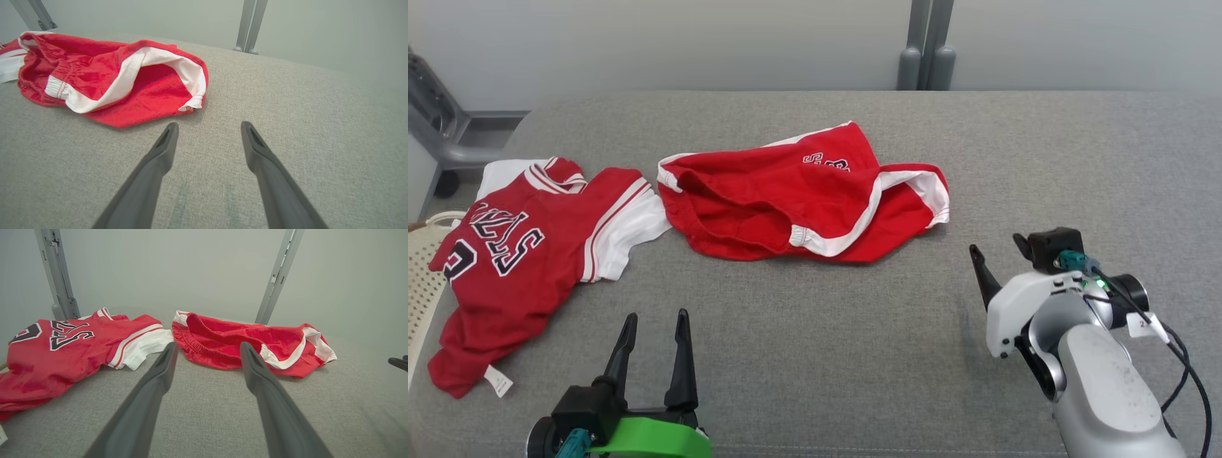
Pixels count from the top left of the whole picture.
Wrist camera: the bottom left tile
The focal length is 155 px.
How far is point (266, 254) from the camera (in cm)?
68.5
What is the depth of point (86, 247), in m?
0.678
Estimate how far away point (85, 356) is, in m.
0.222
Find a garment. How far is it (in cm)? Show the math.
Location: (223, 337)
Endpoints: (174, 338), (335, 354)
Size in pixels = √((335 - 174)² + (354 - 338)²) = 162 px
Real size ≈ 33.8 cm
Depth = focal length × real size / size in pixels = 155 × 33.8 / 162 = 32.3 cm
